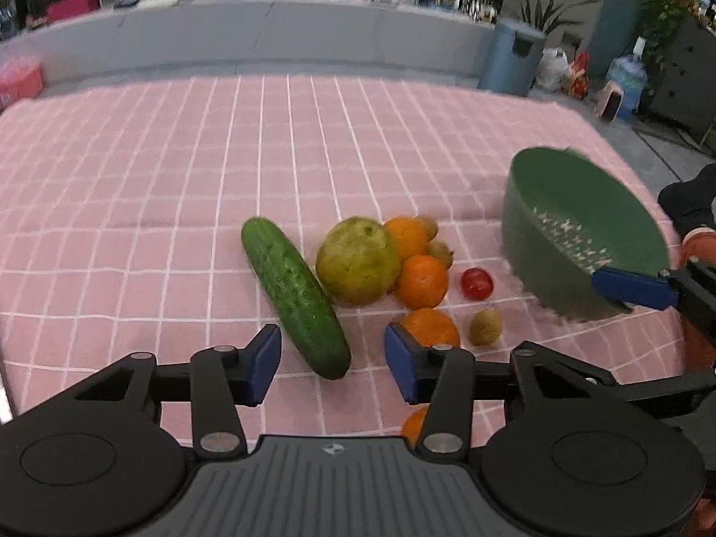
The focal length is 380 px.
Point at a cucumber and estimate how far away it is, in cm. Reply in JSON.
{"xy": [294, 297], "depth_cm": 25.6}
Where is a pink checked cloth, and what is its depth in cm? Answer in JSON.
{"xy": [127, 187], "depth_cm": 36.2}
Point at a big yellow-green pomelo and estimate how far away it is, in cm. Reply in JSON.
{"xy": [359, 261], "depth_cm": 25.4}
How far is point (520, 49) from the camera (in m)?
1.322
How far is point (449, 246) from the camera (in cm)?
35.0
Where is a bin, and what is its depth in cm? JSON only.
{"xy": [509, 55], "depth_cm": 136.9}
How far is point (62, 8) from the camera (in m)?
1.261
